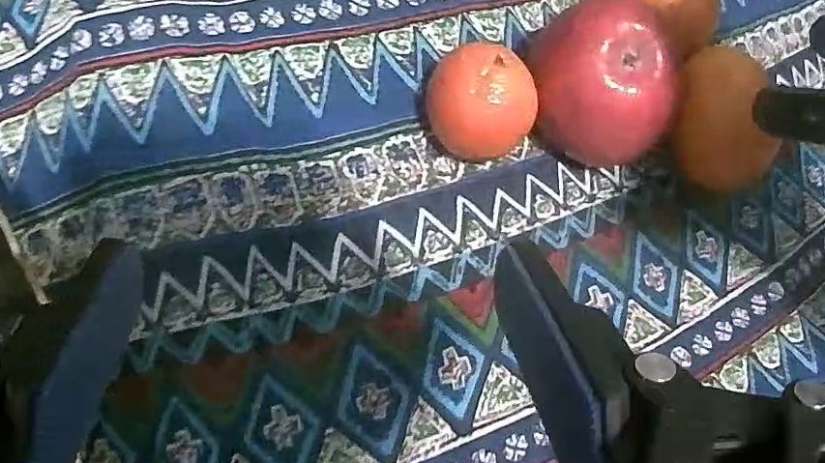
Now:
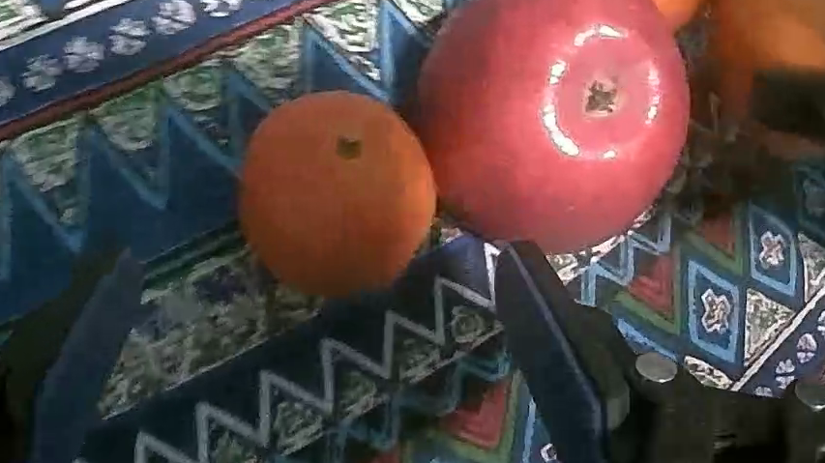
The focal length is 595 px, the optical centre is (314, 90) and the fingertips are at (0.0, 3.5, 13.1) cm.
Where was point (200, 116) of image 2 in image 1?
[399, 57]
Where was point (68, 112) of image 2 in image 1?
[320, 39]
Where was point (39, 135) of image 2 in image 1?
[301, 48]
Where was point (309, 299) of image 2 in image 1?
[454, 169]
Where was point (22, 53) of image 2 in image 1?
[292, 0]
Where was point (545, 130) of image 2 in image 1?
[599, 71]
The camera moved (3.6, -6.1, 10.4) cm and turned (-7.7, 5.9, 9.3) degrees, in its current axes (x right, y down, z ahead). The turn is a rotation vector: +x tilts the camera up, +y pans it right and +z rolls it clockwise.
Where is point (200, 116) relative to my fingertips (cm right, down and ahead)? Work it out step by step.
Same point in image 1: (399, 57)
Lens distortion: small
Without the rotation = (399, 57) rotated by (7.7, -5.9, -9.3) degrees = (325, -32)
Parallax in y = -32 - 116 = -148 px
Pixels from centre = -32 - 90 = -122 px
Depth = (focal length * move down - pixels from centre * move ahead) / parallax = (595 * (-6.1) - (-122) * 10.4) / (-148) = (-3629.5 - (-1268.8)) / (-148) = -2360.7 / (-148) = 16.0 cm
Right of the camera = (x - centre x) * depth / focal length = (200 - 314) * 16.0 / 595 = -3.1 cm
Down from the camera = (y - centre y) * depth / focal length = (116 - 90) * 16.0 / 595 = 0.7 cm
Offset = (right, down, depth) - fingertips = (-3.1, 0.7, 16.0) - (0.0, 3.5, 13.1) = (-3.1, -2.8, 2.9) cm
Between the fingers? no
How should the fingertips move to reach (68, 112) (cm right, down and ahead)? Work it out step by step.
Same point in image 1: (320, 39)
Lens distortion: too large to triangulate
Estimated depth ≈ 15.2 cm
Right of the camera ≈ -6.7 cm
Down from the camera ≈ 0.6 cm
Offset = (right, down, depth) - fingertips = (-6.7, 0.6, 15.2) - (0.0, 3.5, 13.1) = (-6.7, -2.9, 2.1) cm
Between the fingers? no
